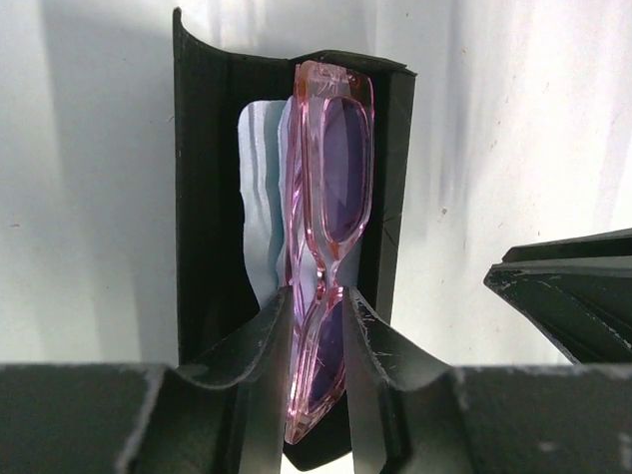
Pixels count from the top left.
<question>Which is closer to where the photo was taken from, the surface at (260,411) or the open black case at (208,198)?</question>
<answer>Pretty sure it's the surface at (260,411).</answer>
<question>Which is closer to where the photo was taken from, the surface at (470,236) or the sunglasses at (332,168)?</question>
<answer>Pretty sure it's the sunglasses at (332,168).</answer>
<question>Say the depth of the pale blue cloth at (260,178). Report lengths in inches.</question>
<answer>Close to 5.0 in.</answer>
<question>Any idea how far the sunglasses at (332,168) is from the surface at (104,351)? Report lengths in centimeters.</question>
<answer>Straight line: 9.7 cm.</answer>
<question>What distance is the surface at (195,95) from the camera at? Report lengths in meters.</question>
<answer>It's roughly 0.120 m from the lens.</answer>
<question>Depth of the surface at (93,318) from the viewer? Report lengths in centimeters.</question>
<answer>Looks like 12.3 cm.</answer>
